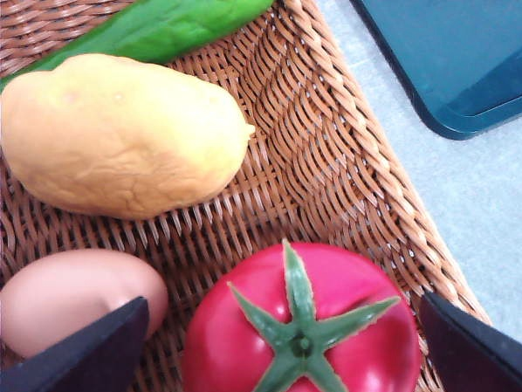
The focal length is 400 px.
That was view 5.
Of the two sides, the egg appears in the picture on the left.
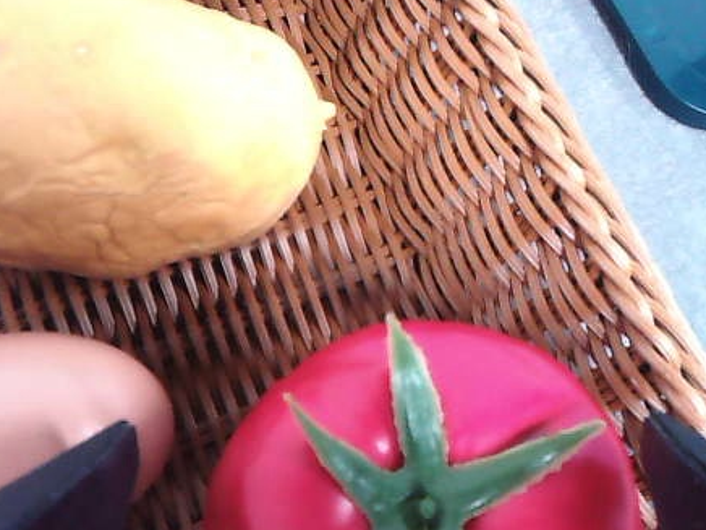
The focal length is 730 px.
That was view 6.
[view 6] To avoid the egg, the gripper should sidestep right.
